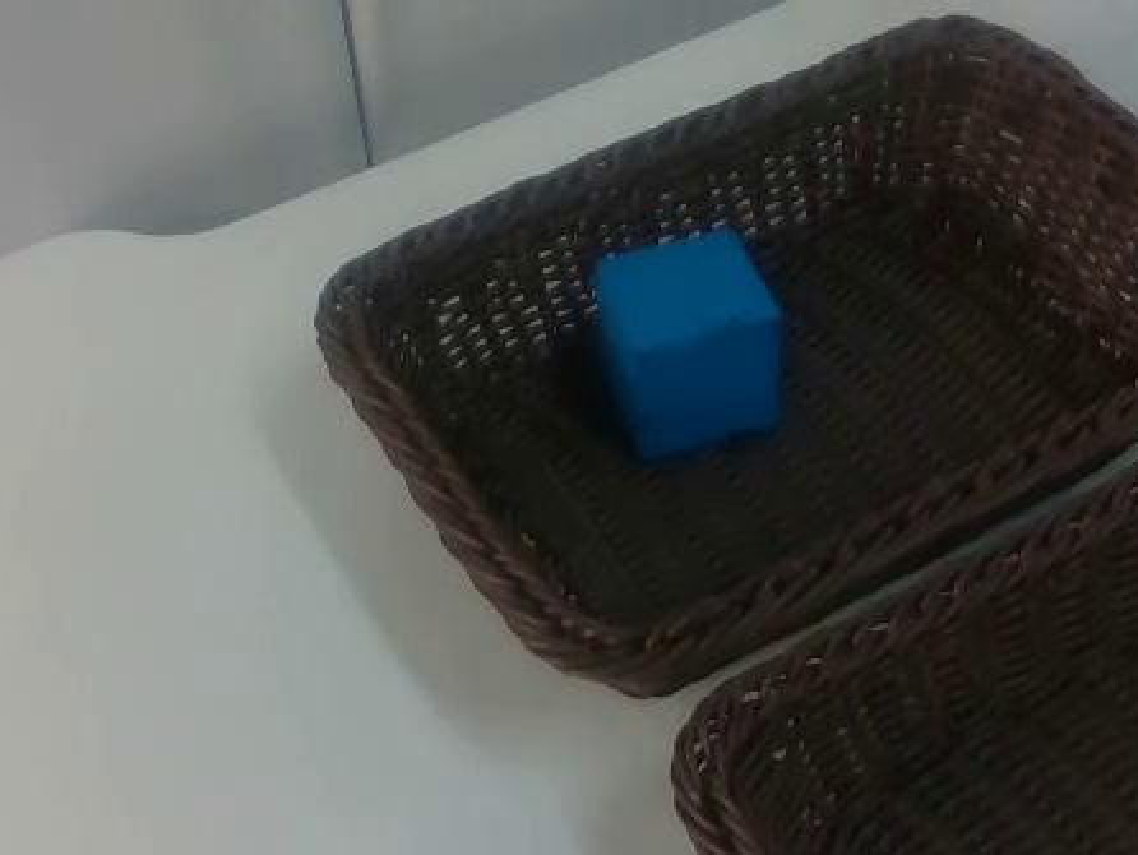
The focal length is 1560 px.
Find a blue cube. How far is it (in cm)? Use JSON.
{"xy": [690, 307], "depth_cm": 51.0}
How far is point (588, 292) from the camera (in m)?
0.564
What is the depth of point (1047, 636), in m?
0.478
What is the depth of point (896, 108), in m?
0.589
